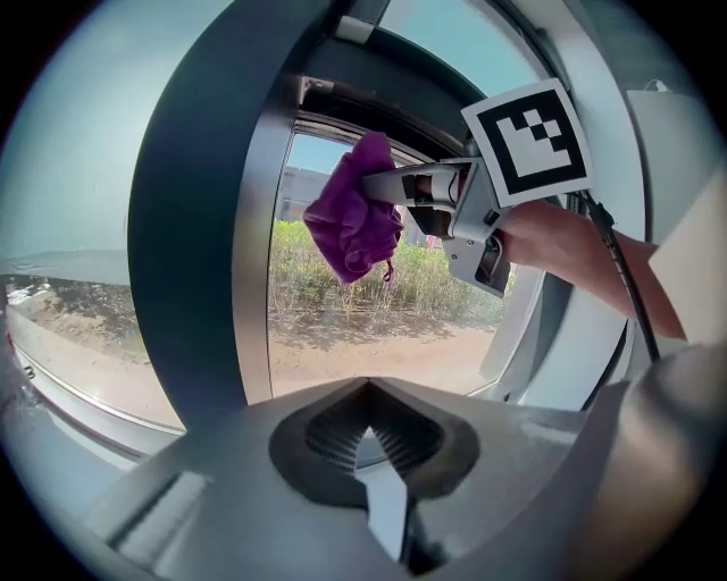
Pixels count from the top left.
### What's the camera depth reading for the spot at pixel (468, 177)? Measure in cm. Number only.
9.1

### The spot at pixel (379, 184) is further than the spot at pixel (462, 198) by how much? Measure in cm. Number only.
4.7

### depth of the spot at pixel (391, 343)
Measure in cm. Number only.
117.0

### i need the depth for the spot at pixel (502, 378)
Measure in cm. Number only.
58.4

